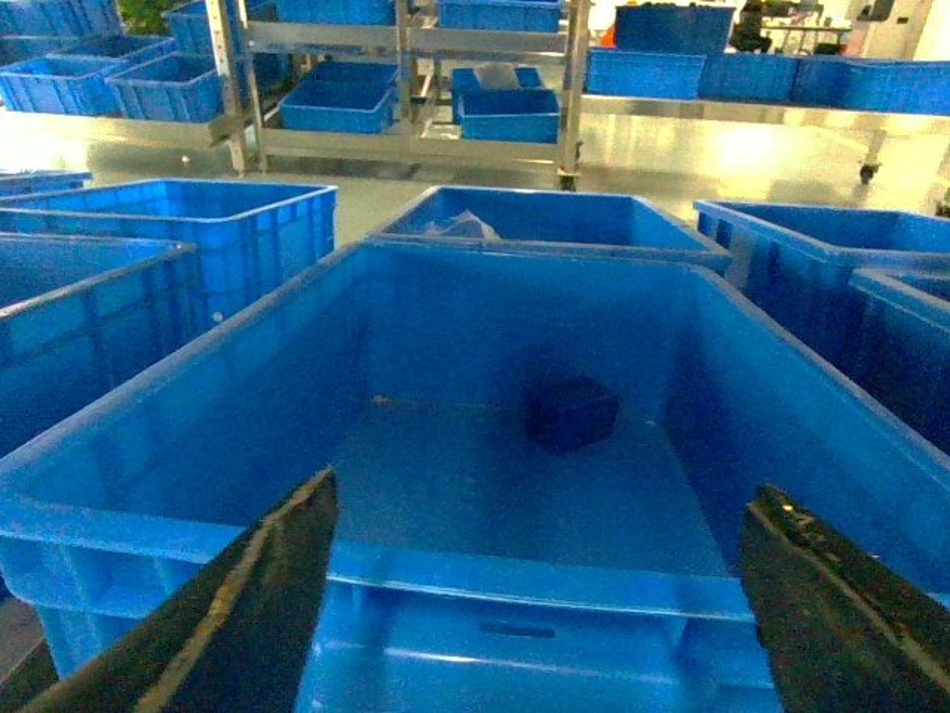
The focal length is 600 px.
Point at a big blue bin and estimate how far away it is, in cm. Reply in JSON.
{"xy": [628, 226], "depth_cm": 98.0}
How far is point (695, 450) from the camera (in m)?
0.48
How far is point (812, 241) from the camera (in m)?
0.60
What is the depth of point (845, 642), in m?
0.07
